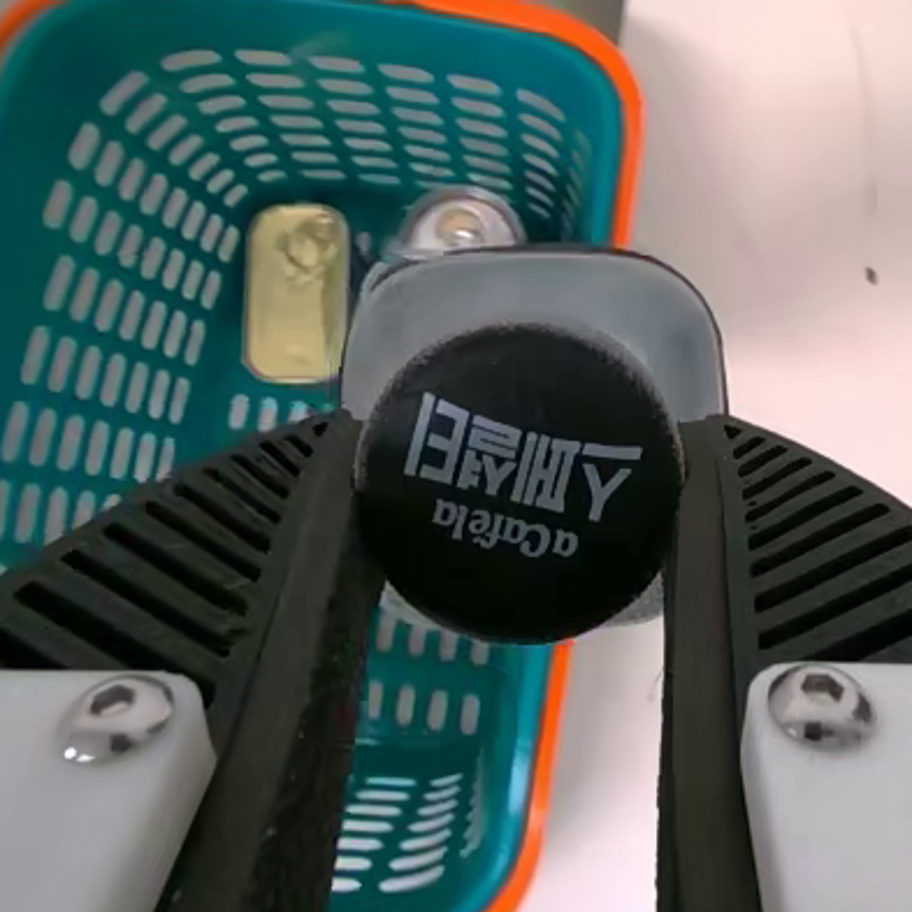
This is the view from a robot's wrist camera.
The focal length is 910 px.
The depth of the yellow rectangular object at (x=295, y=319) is 0.49 m.
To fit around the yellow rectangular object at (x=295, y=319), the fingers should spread 0.05 m.
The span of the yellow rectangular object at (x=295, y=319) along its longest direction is 0.10 m.
